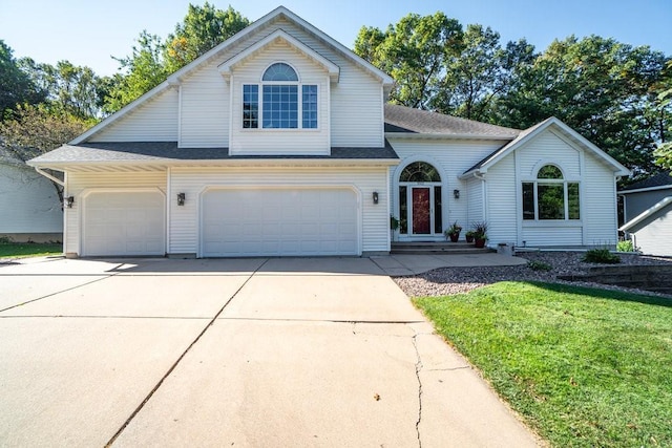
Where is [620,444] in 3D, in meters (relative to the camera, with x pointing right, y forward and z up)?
(1.73, 1.81, -1.34)

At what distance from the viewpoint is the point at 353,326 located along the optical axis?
12.5ft

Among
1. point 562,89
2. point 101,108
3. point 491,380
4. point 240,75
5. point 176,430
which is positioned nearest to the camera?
point 176,430

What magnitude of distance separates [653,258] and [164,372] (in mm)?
14500

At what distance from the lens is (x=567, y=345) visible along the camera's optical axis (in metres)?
3.15

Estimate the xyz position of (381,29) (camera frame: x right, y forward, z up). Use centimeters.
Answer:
(368, 2397, 1564)

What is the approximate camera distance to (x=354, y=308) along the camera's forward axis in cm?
453

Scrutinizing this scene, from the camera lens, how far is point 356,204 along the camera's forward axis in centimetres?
996

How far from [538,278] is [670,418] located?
525 centimetres

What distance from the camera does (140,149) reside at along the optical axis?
1017 centimetres

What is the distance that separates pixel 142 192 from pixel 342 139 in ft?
23.8

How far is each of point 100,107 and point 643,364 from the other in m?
37.3

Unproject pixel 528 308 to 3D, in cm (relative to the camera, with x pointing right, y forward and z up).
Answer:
(285, 440, -126)

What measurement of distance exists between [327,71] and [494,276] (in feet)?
26.9

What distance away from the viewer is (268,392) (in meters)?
2.42

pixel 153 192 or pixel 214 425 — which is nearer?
pixel 214 425

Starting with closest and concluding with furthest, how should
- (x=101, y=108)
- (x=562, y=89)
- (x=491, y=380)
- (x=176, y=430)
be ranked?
1. (x=176, y=430)
2. (x=491, y=380)
3. (x=562, y=89)
4. (x=101, y=108)

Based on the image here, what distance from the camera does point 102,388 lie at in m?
2.46

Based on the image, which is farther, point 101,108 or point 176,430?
point 101,108

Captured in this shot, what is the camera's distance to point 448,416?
215cm

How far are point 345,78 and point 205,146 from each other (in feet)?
18.4

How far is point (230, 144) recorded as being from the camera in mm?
9852

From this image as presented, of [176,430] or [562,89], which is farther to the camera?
[562,89]
